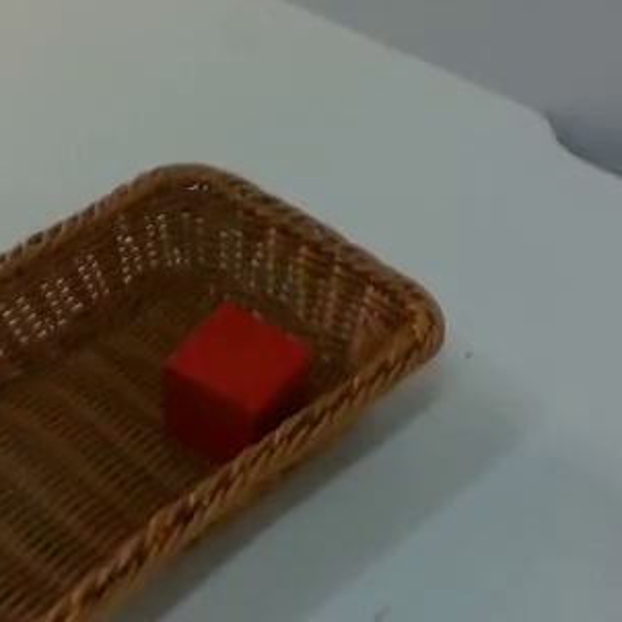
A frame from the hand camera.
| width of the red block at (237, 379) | 70 millimeters |
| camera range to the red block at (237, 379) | 556 millimeters |
